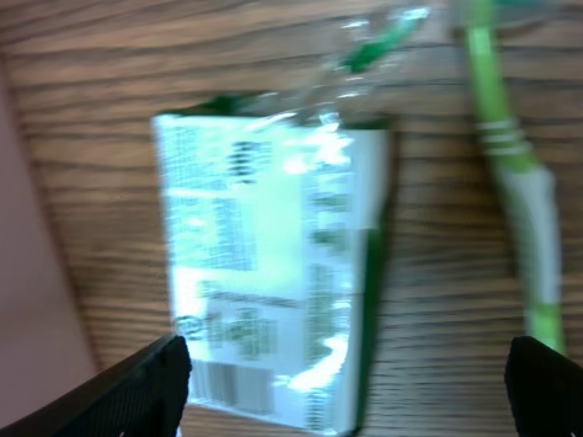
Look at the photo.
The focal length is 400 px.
(1) teleop check: sideways distance from claw to the toothbrush near <522, 174>? Measure in millimetres. Reply in plain English.
Solution: Approximately 45 millimeters to the right.
(2) Approach-axis distance from fingertips to the toothbrush near <522, 174>, please. Measure in millimetres. Reply in plain English.
Solution: The toothbrush near <522, 174> is 23 millimeters ahead.
(3) image from the wrist: is it up or down to get on the toothbrush near <522, 174>
Reply in plain English.
Solution: The answer is up.
